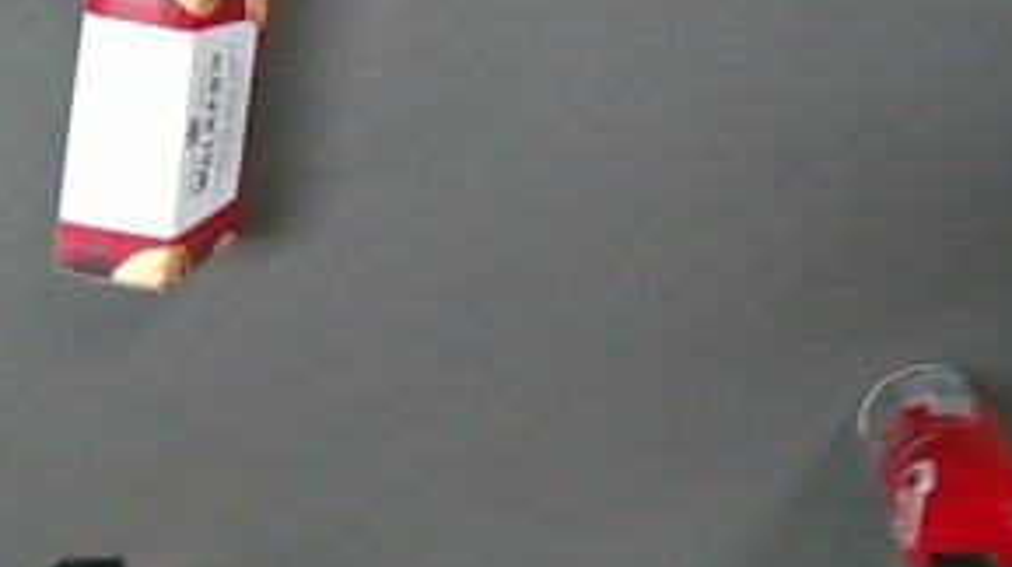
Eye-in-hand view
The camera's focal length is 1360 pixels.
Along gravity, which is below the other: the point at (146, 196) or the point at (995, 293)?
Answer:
point at (995, 293)
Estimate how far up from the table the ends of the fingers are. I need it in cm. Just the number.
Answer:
37.9
